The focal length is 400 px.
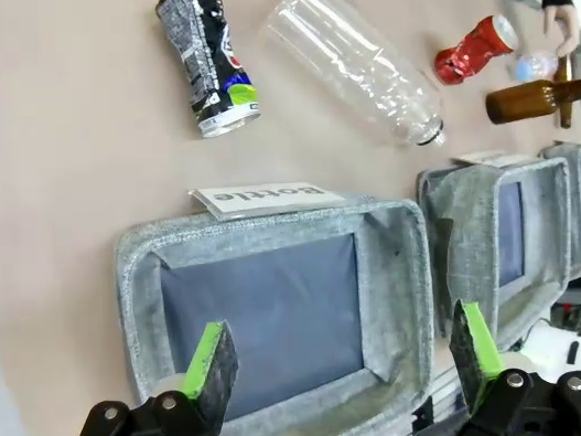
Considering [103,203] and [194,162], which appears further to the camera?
[194,162]

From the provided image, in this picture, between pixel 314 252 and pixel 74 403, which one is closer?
pixel 74 403

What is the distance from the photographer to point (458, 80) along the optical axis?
502 mm

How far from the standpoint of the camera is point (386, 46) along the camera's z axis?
0.364 metres

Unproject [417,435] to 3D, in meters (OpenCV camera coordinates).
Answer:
(0.224, 0.374, 0.600)

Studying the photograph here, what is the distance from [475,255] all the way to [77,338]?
408mm

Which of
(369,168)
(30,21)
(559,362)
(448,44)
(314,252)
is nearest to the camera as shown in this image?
(30,21)

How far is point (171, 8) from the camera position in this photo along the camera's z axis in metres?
0.294

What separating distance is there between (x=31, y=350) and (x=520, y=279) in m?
0.681

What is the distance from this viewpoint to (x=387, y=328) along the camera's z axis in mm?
437

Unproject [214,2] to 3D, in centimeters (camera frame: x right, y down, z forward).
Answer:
(-6.3, -18.5, 30.5)

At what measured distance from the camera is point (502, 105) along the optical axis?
0.546m

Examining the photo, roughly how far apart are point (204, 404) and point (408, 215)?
1.061 feet

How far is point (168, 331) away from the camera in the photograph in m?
0.326

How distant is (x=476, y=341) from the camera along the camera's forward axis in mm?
109

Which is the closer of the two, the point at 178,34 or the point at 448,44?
the point at 178,34

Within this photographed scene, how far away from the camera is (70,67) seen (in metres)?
0.295

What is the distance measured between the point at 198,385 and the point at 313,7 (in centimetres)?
32.7

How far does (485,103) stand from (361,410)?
1.605 ft

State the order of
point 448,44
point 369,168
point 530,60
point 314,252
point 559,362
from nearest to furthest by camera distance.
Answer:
point 314,252 < point 369,168 < point 448,44 < point 530,60 < point 559,362

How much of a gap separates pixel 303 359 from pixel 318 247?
0.379 feet

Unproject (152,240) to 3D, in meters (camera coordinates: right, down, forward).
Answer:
(-0.088, 0.014, 0.245)

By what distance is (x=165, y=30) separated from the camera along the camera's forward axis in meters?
0.310
